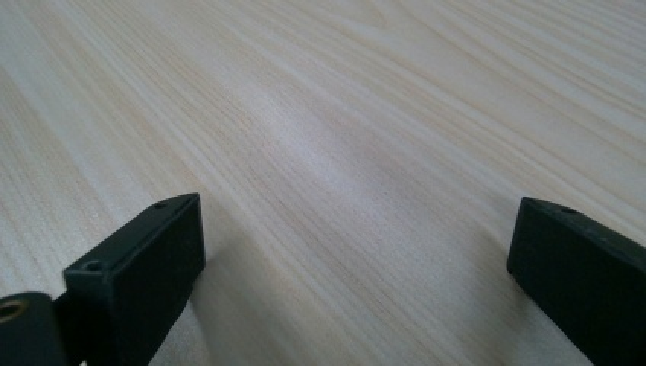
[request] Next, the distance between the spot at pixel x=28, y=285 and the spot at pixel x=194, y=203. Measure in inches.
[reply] 2.5 in
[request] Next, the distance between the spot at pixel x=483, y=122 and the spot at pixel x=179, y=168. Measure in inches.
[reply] 4.3 in
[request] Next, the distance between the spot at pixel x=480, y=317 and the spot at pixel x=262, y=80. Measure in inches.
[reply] 4.4 in
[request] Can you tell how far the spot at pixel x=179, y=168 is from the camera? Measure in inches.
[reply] 4.5 in
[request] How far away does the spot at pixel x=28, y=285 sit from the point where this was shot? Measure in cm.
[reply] 9.6 cm
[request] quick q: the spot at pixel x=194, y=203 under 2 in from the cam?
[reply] no
